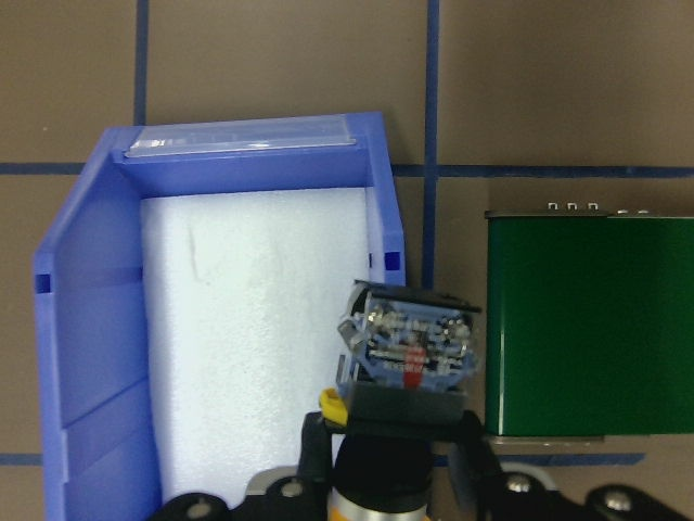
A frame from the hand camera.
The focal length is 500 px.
**Question:** How far back from the lens is point (45, 78)? Measure in centimeters. Roughly is fine. Digits only.
**Answer:** 40

**Question:** What distance separates point (515, 200) from point (45, 78)? Measure in centimeters. Roughly is fine. Digits only.
**Answer:** 39

**Question:** Which of point (613, 229) and point (633, 484) is at the greater distance from the camera?
**Answer:** point (633, 484)

**Question:** Point (576, 361) and point (587, 18): which one is nearer to the camera?
**Answer:** point (576, 361)

